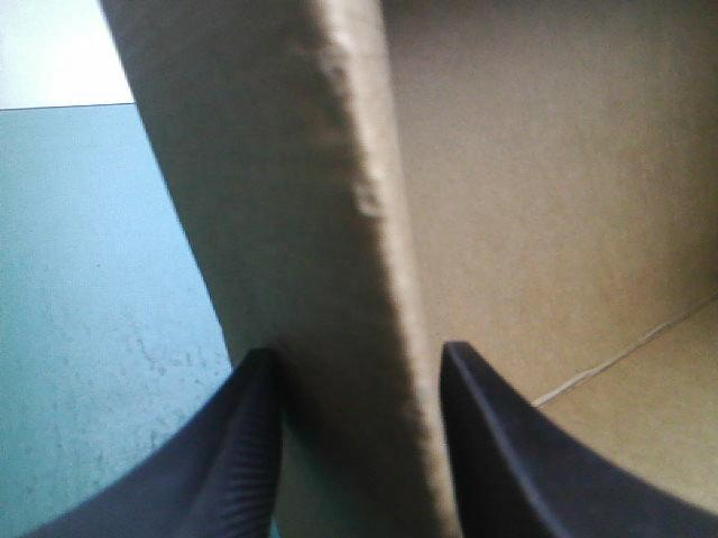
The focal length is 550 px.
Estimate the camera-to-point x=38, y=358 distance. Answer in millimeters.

roughly 383 mm

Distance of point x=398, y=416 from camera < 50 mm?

nope

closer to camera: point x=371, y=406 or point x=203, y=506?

point x=203, y=506

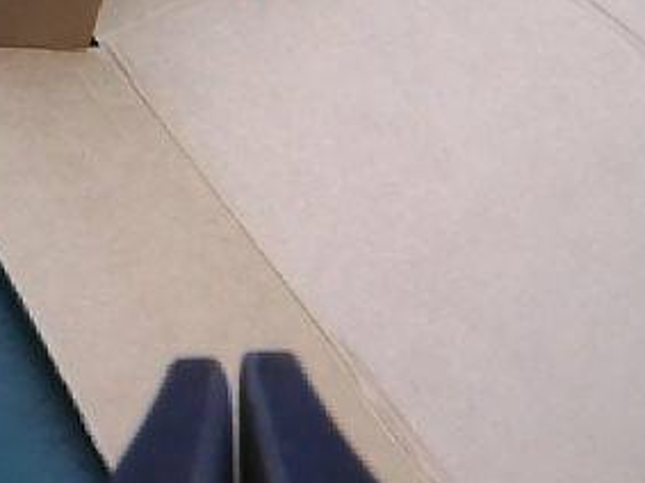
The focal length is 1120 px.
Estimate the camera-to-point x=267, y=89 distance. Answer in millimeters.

roughly 455 mm

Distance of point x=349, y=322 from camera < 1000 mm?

yep

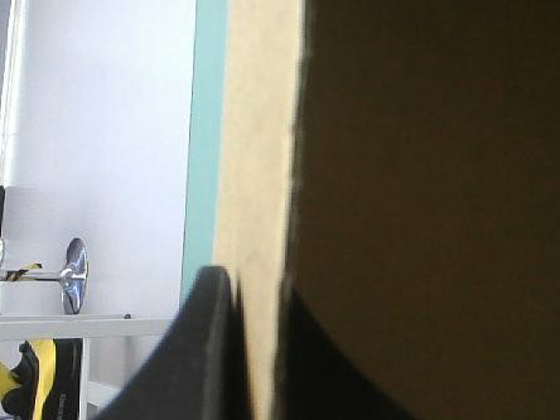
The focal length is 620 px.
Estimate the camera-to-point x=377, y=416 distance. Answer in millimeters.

roughly 73 mm

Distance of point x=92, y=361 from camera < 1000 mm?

nope

